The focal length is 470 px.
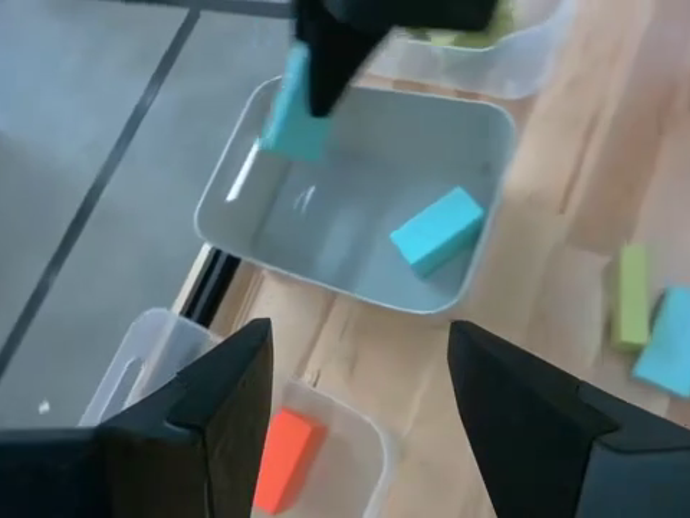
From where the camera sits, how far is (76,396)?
4.795 feet

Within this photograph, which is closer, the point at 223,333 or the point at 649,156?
the point at 649,156

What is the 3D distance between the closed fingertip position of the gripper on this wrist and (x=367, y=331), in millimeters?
242

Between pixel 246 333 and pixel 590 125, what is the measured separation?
345mm

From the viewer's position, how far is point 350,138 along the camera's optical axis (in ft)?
1.32

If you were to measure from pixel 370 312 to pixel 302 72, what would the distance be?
0.18 meters

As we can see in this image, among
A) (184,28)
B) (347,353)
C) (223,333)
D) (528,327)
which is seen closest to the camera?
(528,327)

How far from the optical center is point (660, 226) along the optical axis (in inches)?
12.36

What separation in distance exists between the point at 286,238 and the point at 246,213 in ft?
0.13

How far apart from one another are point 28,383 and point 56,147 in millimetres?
970

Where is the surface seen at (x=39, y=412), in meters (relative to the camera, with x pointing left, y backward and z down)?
(1.009, -1.487, 0.506)

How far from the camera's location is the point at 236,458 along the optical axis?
78 millimetres

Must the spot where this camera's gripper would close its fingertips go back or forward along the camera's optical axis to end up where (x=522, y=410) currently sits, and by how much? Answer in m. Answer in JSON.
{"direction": "back", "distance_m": 0.035}

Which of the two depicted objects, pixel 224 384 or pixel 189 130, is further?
pixel 189 130

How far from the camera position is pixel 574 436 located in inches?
2.44

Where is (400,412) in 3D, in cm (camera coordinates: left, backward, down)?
(-3.8, -32.2, 10.6)

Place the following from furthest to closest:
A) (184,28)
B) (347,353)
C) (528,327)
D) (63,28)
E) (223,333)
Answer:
(63,28), (184,28), (223,333), (347,353), (528,327)

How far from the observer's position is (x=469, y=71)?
39.8cm

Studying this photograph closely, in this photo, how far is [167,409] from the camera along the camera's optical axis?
0.07 metres

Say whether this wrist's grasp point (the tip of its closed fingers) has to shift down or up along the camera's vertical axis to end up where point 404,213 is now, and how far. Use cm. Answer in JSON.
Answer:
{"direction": "up", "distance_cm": 5.6}

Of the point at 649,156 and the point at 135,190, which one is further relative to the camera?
the point at 135,190

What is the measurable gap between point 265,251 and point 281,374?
0.10m

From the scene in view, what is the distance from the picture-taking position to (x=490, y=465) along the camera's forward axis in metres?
0.09

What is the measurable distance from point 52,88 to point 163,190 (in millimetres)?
950

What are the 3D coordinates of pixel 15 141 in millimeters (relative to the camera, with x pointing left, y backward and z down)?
(1459, -1999, -518)

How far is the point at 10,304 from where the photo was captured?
1.69 m

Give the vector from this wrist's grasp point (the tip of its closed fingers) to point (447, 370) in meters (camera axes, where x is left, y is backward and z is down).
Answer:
(-0.064, -0.213, 0.057)
